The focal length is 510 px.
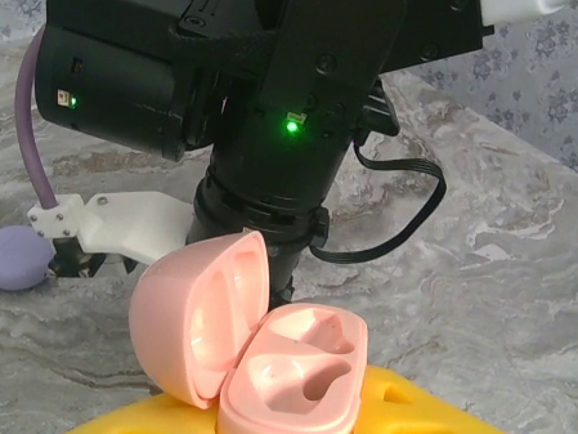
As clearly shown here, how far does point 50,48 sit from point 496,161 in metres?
0.52

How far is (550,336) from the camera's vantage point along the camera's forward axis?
416mm

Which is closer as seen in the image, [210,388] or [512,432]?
[210,388]

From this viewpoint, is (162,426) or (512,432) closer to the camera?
(162,426)

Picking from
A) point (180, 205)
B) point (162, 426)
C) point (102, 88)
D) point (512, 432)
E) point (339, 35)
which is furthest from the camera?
point (512, 432)

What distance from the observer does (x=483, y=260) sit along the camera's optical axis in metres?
0.46

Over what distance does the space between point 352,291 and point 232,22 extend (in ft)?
0.85

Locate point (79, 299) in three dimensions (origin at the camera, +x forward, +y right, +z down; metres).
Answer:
(0.339, -0.143, 0.056)

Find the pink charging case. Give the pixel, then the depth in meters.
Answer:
(282, 415), 0.069 meters

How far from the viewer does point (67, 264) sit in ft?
0.83

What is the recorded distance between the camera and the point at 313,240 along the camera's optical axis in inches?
9.62

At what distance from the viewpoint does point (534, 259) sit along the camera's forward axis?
47.9cm

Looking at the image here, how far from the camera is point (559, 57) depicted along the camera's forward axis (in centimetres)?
64.6

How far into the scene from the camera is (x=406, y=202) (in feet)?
1.62

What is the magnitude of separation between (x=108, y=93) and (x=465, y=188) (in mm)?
429

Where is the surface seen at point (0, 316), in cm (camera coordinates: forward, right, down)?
(31.8, -18.5, 6.4)

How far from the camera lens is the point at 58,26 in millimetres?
186
